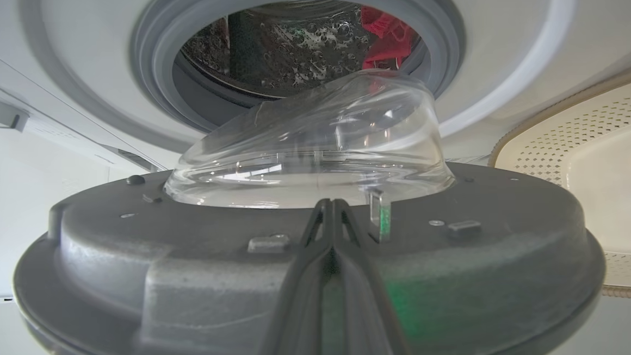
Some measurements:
Which one is more in the foreground, the spot at pixel (490,149) or the drum @ (279,58)? Answer: spot at pixel (490,149)
farther from camera: the spot at pixel (134,56) or the spot at pixel (506,8)? Answer: spot at pixel (134,56)
Give me the depth of the spot at pixel (296,38). Report lengths in cm. Answer: 52.8
Which is farther out, the spot at pixel (174,84) or the spot at pixel (551,146)? Answer: spot at pixel (551,146)
